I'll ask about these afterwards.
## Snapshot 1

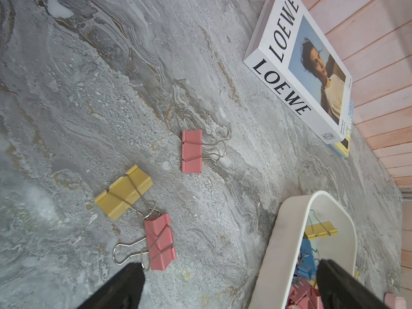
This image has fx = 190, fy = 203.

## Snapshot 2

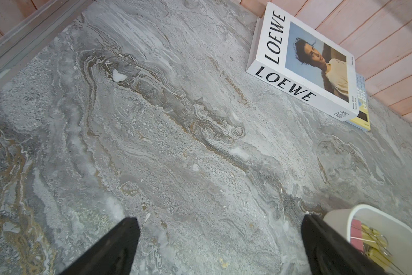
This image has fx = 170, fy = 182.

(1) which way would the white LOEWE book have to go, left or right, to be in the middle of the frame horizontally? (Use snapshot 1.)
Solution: Left
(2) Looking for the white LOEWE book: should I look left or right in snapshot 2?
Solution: Right
